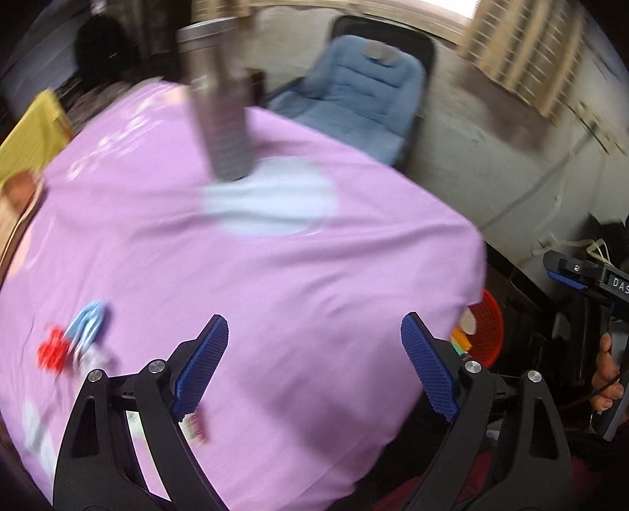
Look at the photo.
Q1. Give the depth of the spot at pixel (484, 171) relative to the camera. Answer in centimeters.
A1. around 82.6 cm

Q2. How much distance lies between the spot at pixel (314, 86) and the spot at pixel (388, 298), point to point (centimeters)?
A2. around 91.5 cm

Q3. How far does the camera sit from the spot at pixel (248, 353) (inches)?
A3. around 8.0 in

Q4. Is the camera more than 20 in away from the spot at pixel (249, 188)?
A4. no

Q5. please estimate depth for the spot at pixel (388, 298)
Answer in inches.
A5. around 9.2 in

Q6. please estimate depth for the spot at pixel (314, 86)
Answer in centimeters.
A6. around 80.9 cm

